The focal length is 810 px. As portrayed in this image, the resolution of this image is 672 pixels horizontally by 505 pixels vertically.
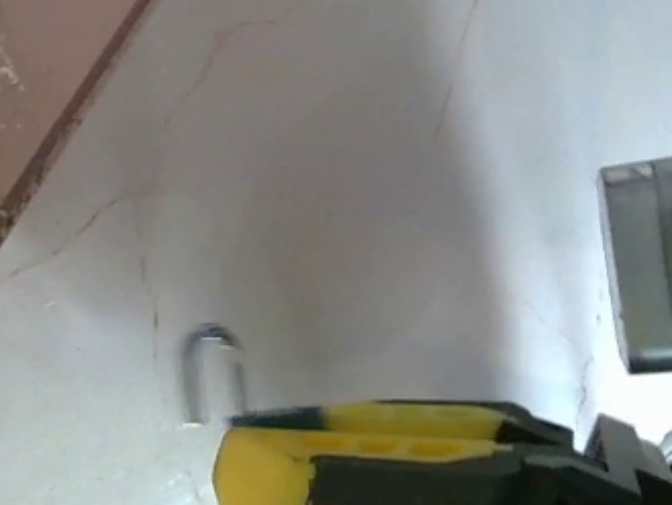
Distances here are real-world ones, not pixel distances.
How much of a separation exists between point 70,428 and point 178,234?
0.057 meters

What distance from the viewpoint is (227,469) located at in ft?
0.608

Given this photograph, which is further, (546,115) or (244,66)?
(546,115)

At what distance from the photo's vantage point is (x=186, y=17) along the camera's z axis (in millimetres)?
200

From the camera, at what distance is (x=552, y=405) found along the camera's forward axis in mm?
397

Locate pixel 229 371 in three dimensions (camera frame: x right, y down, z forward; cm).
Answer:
(-3.1, 3.4, 23.2)

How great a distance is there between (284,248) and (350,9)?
0.075 m

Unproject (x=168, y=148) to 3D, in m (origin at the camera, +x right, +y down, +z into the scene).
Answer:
(-0.043, -0.027, 0.202)

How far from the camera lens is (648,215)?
0.160 metres

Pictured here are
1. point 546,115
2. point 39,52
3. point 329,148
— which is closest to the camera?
point 39,52

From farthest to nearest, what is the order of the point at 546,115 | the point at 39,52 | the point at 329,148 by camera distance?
the point at 546,115 → the point at 329,148 → the point at 39,52

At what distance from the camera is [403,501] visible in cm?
15.6

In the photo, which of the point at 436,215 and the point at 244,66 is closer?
the point at 244,66

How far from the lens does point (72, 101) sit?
0.180 metres

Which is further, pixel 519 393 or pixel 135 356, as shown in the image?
pixel 519 393

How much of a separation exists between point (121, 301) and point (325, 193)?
78mm

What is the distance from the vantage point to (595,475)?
0.161 metres

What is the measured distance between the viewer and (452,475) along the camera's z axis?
15.5 cm

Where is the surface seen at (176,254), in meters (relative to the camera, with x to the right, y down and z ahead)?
(-0.043, 0.001, 0.210)

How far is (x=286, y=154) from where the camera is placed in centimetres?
23.5

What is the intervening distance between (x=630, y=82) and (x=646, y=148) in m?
0.043

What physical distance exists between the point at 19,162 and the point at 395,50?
0.448 feet

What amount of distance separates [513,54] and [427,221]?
7.8 cm
